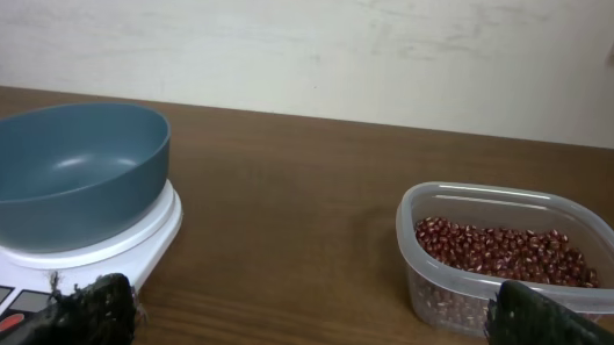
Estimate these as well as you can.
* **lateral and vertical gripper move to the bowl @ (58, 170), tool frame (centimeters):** 25.3 to the left, 9.0 down
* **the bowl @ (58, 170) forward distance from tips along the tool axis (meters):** 0.253
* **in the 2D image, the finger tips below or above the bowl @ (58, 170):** below
